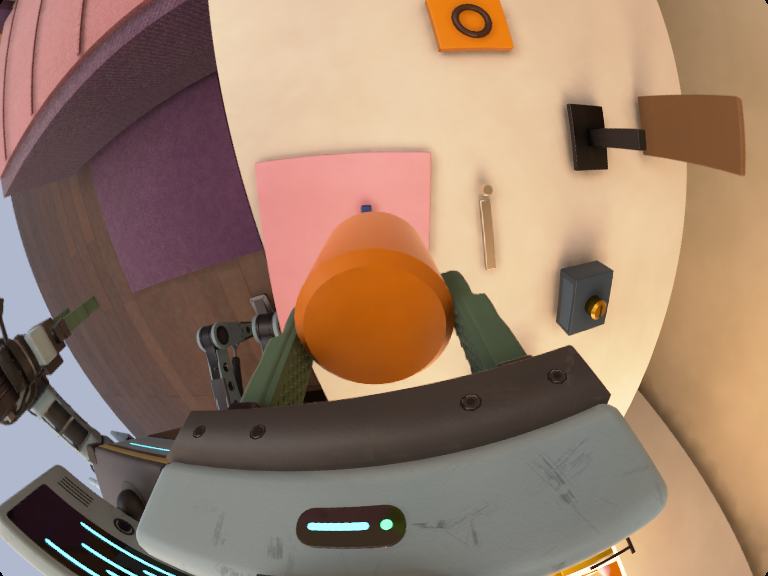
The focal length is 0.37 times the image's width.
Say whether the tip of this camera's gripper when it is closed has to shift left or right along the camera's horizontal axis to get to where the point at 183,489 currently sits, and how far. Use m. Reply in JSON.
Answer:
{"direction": "left", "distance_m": 0.043}

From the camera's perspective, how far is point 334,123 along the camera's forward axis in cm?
30.5

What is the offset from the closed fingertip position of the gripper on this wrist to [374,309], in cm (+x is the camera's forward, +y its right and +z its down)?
(-3.9, 0.0, 0.0)

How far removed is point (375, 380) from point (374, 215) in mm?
92

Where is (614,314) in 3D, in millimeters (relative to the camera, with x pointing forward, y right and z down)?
(443, 459, 53)

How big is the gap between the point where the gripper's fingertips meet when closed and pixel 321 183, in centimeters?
23.5

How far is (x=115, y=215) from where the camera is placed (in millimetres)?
1017

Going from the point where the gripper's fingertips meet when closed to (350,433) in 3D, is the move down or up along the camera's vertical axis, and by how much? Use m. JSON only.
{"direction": "down", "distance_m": 0.022}

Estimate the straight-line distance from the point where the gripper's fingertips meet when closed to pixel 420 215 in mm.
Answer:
227

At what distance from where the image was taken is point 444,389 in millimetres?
61

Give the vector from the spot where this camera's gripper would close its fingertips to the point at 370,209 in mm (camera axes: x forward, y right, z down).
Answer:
(184, -13, -103)

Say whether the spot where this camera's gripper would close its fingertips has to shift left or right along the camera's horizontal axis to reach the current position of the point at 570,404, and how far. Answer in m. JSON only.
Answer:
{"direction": "right", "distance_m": 0.041}

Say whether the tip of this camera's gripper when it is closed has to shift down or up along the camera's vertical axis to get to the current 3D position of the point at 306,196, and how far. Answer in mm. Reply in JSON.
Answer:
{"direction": "up", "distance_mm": 122}

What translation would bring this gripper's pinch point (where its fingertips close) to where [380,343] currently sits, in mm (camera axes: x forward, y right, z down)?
(-32, 2, 15)

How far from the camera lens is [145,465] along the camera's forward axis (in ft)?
0.961

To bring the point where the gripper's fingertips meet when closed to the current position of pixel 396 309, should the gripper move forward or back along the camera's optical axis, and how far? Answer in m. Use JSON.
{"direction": "back", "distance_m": 0.039}

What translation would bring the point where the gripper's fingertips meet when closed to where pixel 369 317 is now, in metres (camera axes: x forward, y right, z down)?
(-0.038, -0.002, 0.003)

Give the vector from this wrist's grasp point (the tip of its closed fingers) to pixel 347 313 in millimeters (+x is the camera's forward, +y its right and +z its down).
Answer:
(-39, -11, 2)

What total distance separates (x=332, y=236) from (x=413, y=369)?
0.270 feet

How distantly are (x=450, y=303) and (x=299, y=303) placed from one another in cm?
6.2
